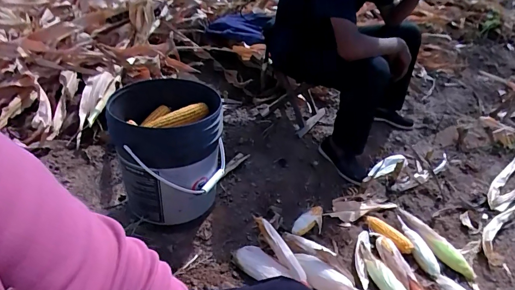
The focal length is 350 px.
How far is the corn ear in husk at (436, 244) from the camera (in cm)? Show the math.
Edges: (397, 208), (475, 279)
Physical span ≈ 33.6 cm
Apparent span = sqrt((475 - 397)^2 + (279 - 208)^2) = 105 px
Distance from the camera = focal length * physical span / apparent span = 350 * 33.6 / 105 = 112.0 cm
